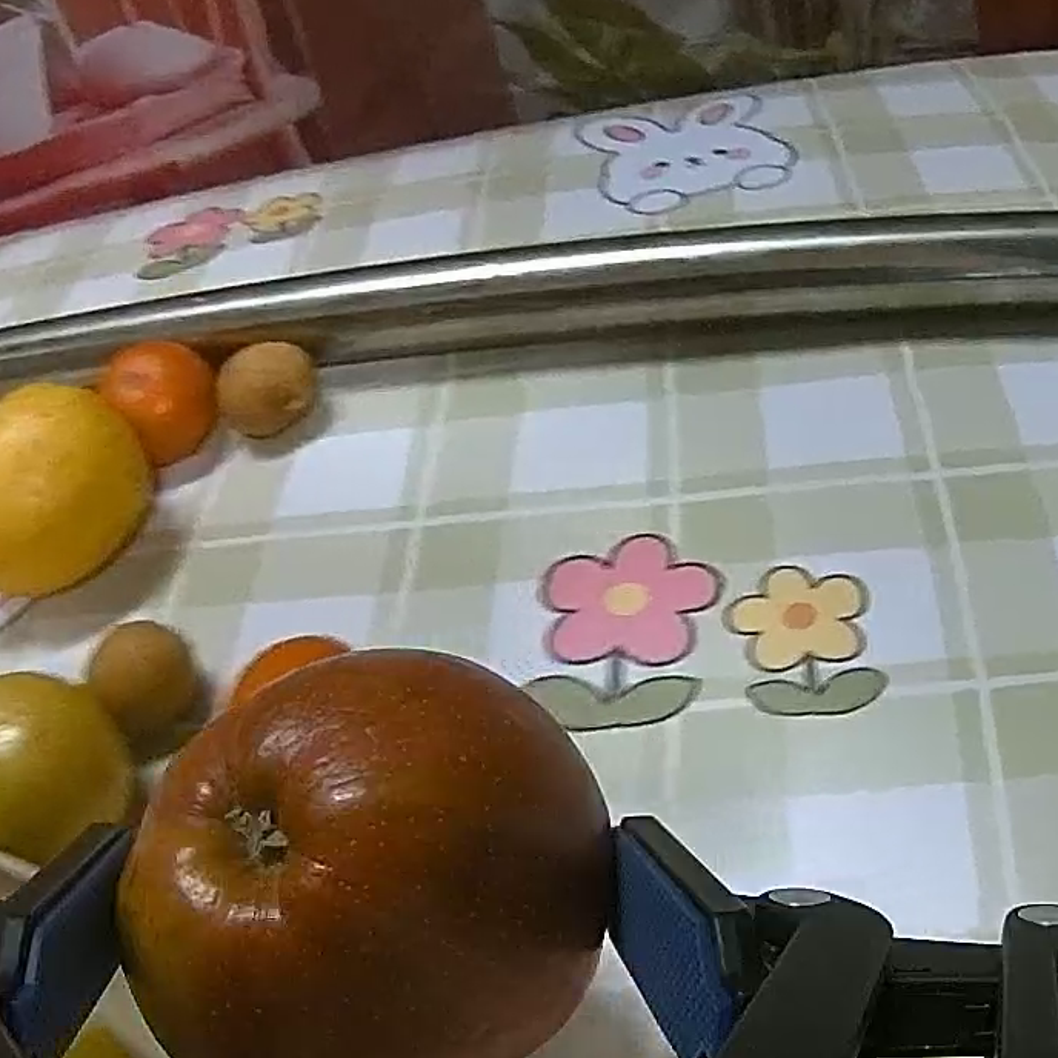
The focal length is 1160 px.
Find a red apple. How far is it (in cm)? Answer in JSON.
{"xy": [365, 886], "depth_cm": 11.5}
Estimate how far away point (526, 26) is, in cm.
60.8
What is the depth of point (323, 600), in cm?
29.3
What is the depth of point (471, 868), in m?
0.118
